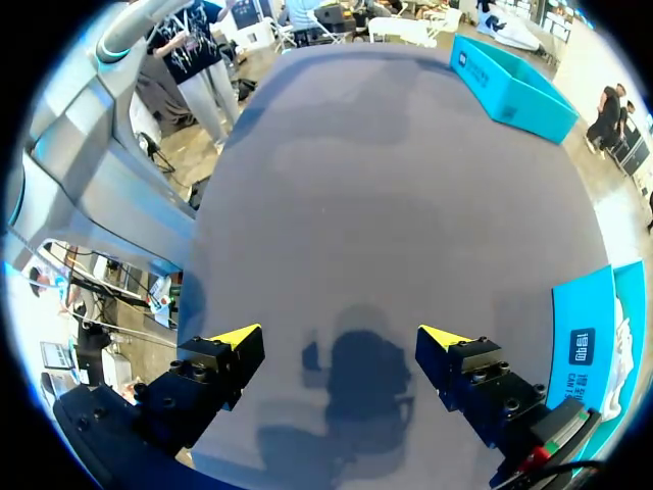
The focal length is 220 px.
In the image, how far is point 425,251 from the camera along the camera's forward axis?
277mm

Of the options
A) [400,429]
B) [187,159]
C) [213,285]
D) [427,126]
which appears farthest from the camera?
[187,159]

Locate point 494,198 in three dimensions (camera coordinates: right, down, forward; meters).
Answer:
(0.262, -0.090, 0.291)

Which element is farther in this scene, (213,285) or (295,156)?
(295,156)

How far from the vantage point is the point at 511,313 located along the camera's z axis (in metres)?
0.23

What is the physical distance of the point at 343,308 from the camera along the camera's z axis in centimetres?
26.5

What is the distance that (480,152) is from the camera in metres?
0.32

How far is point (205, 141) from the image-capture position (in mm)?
1607

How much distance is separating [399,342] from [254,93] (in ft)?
2.33

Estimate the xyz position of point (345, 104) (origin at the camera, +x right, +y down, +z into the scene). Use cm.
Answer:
(1.0, -32.7, 39.9)

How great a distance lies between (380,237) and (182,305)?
34.6 centimetres

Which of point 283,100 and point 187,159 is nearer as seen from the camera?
point 283,100

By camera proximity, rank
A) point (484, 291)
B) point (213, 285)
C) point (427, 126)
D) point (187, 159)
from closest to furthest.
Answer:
point (484, 291) → point (213, 285) → point (427, 126) → point (187, 159)

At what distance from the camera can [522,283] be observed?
242 mm

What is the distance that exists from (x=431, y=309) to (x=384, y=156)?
25.5 cm

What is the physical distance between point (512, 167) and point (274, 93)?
613 mm

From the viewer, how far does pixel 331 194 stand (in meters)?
0.32

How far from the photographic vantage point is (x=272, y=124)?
0.40m

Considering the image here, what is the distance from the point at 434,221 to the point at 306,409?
1.042 ft

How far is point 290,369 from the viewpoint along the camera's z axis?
0.803 ft

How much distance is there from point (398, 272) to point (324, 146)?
0.840 feet

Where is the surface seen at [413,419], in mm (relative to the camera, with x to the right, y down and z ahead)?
(95, 219, 205)
